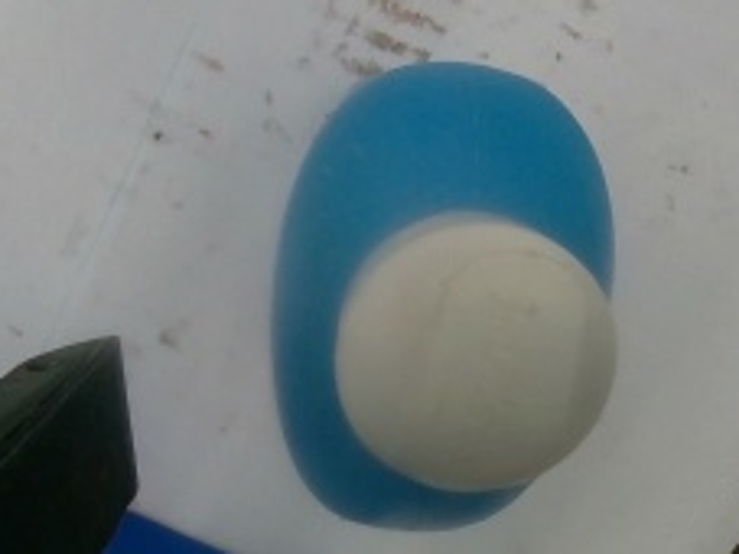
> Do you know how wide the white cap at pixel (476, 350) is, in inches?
1 inch
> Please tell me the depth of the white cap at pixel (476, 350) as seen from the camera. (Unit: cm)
7 centimeters
